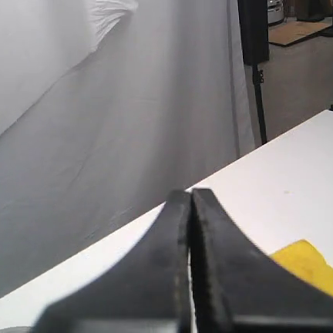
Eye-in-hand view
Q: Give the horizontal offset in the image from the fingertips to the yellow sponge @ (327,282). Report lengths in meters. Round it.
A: right by 0.16 meters
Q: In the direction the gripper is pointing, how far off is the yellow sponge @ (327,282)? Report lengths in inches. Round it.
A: about 9 inches
